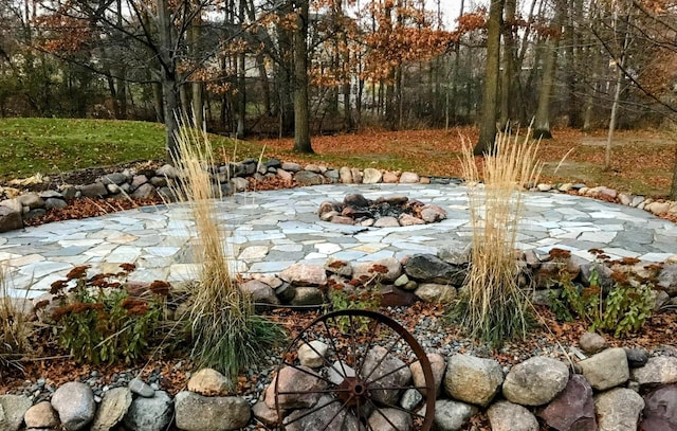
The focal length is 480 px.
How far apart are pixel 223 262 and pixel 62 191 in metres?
3.20

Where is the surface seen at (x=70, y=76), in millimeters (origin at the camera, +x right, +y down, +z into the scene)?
(-6430, -3323, 11547)

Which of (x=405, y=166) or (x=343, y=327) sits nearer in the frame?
(x=343, y=327)

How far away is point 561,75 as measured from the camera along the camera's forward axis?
12.1 metres

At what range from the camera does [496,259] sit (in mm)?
2309

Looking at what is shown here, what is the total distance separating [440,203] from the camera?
4.88 metres

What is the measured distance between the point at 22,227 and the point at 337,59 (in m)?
9.78

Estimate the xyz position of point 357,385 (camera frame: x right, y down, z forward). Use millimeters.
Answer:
(77, 711, 2010)

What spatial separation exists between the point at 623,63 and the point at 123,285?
261 inches

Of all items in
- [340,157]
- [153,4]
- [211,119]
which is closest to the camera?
[153,4]

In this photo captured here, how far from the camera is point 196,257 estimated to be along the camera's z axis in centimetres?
217

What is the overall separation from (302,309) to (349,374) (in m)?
0.49

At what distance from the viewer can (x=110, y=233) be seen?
3707 millimetres

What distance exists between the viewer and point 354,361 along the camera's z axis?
211 cm

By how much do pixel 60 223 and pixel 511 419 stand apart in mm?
3751

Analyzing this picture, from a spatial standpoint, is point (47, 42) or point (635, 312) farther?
point (47, 42)

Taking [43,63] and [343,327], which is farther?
[43,63]

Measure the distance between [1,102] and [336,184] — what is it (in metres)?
8.90

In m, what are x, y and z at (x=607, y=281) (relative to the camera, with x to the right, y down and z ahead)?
(1.44, 0.35, 2.57)

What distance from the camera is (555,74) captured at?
37.1ft

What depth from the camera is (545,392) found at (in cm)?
212

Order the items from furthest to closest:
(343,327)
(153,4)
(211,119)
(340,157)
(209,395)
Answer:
1. (211,119)
2. (340,157)
3. (153,4)
4. (343,327)
5. (209,395)

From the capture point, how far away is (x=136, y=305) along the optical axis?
2.05 m
